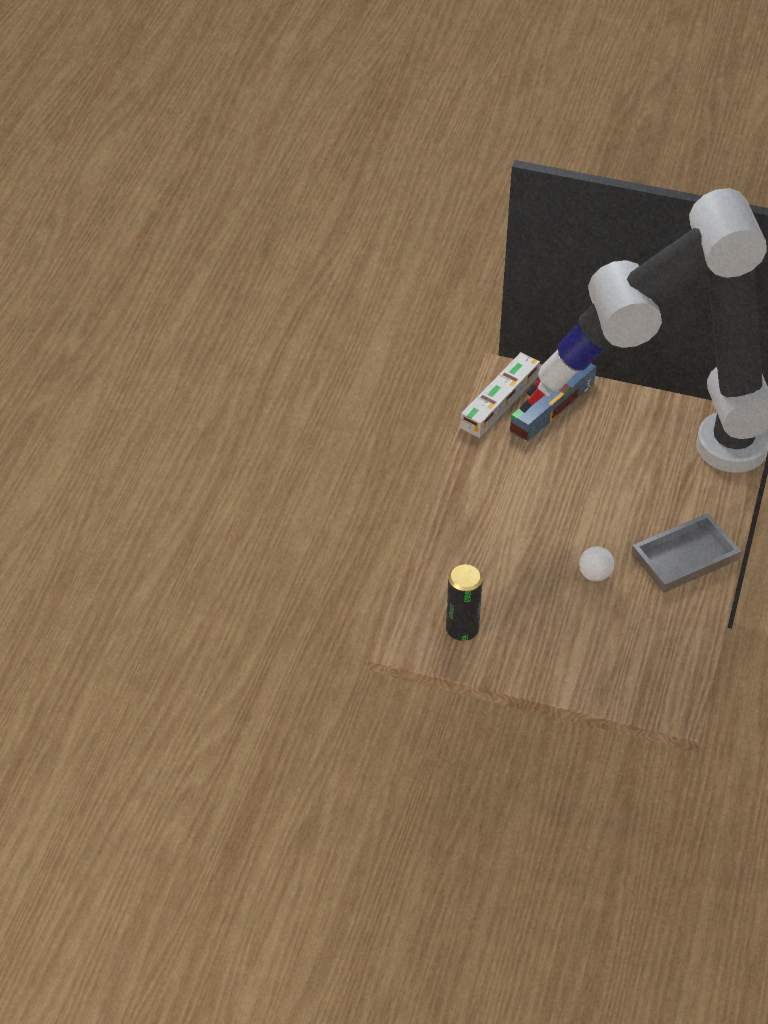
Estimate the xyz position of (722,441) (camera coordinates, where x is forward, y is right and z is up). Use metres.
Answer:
(3.232, 0.579, 0.121)

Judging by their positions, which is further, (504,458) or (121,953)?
(121,953)

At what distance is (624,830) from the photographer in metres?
3.71

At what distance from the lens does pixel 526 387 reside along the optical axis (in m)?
3.37

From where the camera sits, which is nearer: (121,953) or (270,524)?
(121,953)

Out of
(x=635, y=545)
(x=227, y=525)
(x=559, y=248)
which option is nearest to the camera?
(x=635, y=545)

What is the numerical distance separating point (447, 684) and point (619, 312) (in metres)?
0.64

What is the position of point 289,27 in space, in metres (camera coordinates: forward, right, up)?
(5.521, -0.276, 1.416)

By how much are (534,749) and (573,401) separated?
834 mm

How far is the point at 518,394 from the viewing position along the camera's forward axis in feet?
11.00

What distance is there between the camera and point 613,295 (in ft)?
9.62

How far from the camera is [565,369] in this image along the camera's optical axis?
3.02 m

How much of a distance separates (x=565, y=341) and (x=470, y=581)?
0.43m

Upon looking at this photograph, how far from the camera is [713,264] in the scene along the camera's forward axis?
2.88m

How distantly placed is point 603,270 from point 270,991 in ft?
4.82

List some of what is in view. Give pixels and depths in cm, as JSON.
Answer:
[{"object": "box", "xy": [499, 395], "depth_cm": 331.0}, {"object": "ball", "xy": [596, 564], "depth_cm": 303.9}]

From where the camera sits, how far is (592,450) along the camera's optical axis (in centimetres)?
327.6

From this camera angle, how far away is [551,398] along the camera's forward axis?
10.822 feet
